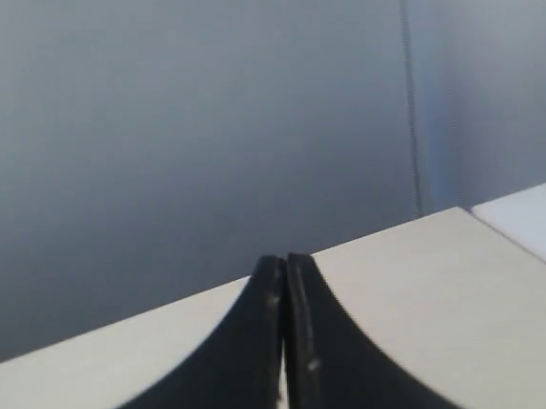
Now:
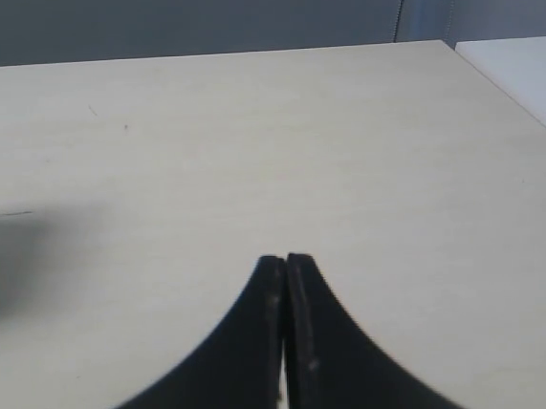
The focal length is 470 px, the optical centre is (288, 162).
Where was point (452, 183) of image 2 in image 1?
[511, 382]
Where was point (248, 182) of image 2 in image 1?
out of view
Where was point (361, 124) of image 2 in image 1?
[409, 329]
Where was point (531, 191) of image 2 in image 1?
out of view
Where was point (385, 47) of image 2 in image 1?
[412, 234]
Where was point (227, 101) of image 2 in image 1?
hidden
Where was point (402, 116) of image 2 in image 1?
[444, 310]
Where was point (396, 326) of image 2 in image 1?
out of view
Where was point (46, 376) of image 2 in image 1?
out of view
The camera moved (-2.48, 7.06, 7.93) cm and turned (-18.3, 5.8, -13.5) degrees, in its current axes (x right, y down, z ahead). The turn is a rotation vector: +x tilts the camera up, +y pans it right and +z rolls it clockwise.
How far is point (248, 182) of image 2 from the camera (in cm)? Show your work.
Same point in image 1: out of view, so can't triangulate
Depth by eye ≈ 42.3 cm
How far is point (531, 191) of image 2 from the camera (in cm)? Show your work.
Same point in image 1: out of view, so can't triangulate
Depth by eye ≈ 41.8 cm
